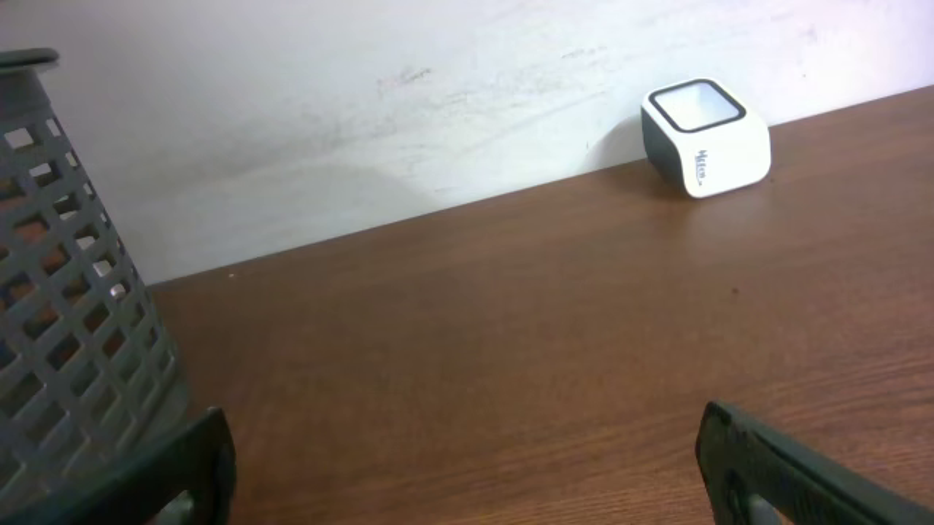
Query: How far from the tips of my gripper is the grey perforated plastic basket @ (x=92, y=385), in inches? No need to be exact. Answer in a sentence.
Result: It's 13in.
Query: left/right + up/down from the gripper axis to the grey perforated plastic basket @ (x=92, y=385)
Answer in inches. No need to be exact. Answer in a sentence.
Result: Move the gripper 10in left and 5in down.
